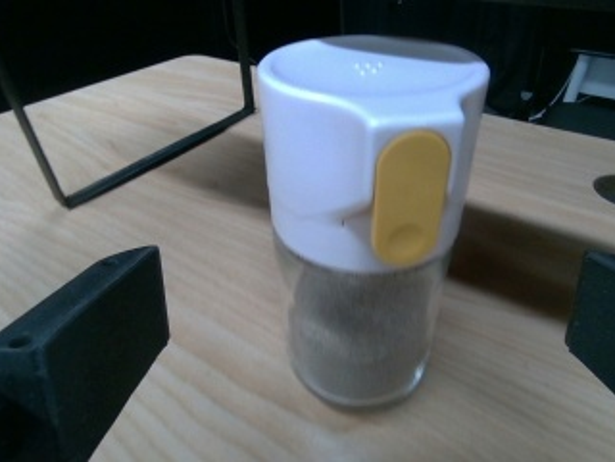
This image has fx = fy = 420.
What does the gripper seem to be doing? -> Probably reaching to grasp something on the table.
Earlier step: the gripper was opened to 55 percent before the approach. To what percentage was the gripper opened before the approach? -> 55 percent.
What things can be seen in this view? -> A white-topped clear shaker, a wooden table, a thin black frame, and gripper jaws.
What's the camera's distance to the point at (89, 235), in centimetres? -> 24.5
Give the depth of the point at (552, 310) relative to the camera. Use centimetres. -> 18.7
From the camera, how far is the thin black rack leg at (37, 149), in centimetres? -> 25.0
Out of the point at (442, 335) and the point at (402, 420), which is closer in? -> point at (402, 420)
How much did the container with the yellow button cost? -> Can't tell from the photo.
